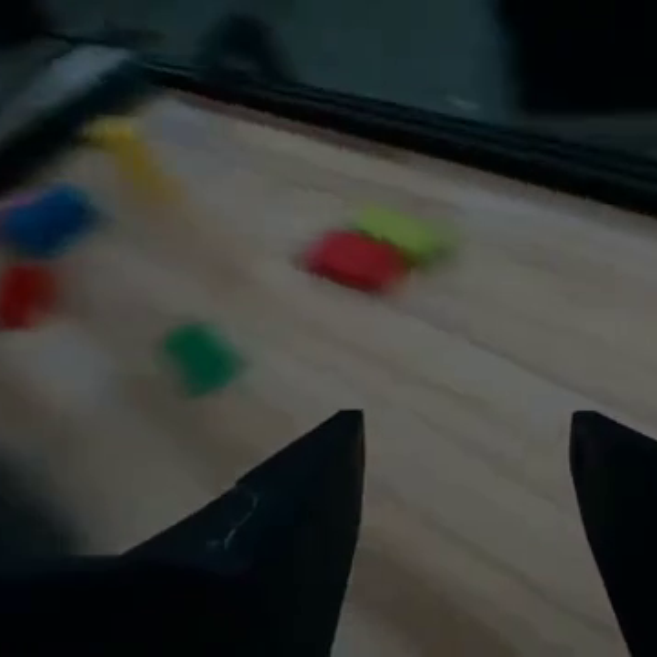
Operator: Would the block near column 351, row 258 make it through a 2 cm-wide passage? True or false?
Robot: False
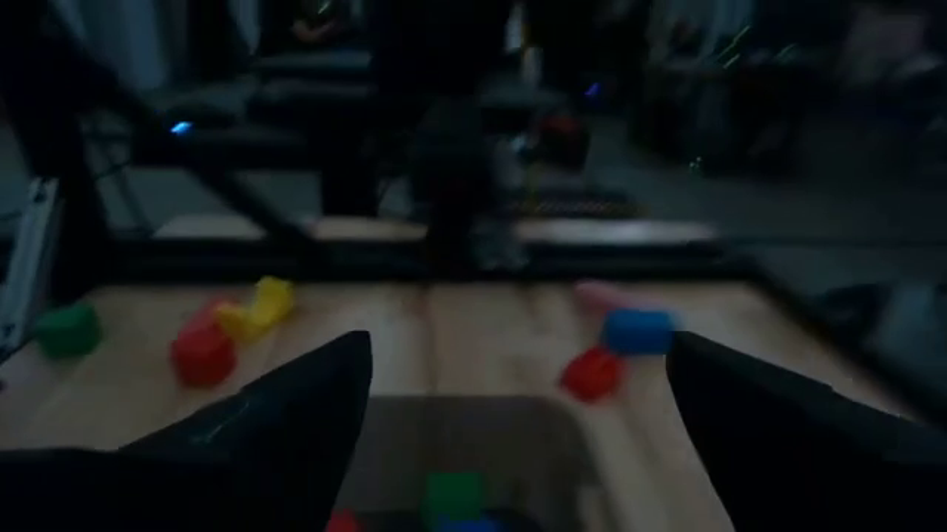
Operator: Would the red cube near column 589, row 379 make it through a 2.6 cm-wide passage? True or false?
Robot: False
